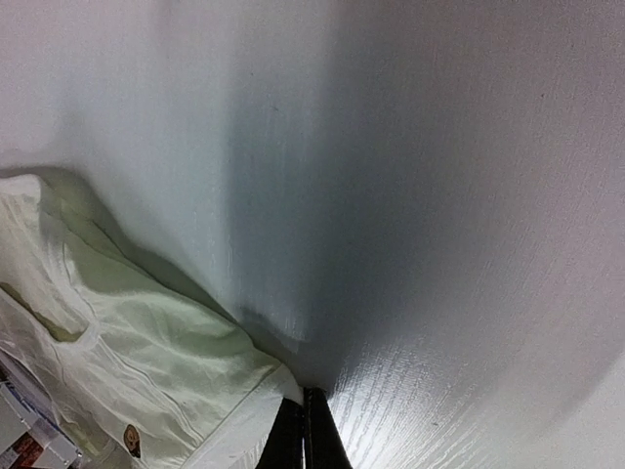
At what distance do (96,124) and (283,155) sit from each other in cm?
5.8

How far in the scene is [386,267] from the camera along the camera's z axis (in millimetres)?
68

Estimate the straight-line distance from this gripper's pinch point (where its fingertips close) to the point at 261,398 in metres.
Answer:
0.013

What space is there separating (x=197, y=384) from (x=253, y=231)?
0.214 feet

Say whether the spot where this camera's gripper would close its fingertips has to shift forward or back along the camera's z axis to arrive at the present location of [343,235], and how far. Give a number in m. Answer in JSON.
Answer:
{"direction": "back", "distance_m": 0.025}

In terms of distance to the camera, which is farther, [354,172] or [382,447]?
[382,447]

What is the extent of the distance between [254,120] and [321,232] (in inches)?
1.05

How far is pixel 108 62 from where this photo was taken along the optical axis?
0.225 ft

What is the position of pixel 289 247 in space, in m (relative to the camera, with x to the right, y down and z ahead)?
(-0.004, 0.003, 0.074)

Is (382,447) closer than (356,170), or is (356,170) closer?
(356,170)

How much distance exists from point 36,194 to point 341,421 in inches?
5.47

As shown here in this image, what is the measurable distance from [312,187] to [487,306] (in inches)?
1.79

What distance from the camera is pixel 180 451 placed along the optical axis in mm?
149

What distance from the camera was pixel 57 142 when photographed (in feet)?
0.286

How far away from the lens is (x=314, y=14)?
51 millimetres

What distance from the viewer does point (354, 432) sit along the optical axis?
3.82 inches

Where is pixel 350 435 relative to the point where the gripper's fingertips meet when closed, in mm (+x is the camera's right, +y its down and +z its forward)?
(16, 15, 5)

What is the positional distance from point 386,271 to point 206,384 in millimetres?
74

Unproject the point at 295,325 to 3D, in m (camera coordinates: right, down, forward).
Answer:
(-0.003, 0.023, 0.084)

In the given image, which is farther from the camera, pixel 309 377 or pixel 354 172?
pixel 309 377

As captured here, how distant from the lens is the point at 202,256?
0.276ft

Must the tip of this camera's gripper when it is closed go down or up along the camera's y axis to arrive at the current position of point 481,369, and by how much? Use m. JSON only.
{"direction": "up", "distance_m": 0.019}

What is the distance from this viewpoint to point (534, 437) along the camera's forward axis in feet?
0.247

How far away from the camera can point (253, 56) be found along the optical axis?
0.191ft

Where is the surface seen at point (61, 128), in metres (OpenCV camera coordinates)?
(-0.078, -0.034, 0.084)
